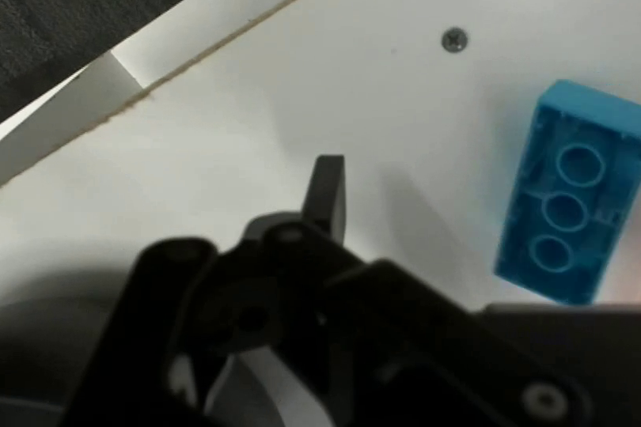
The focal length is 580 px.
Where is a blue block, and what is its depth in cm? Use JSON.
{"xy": [593, 137], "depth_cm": 15.7}
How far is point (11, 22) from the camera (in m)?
1.048
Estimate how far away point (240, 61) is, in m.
0.174
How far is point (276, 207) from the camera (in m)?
0.203
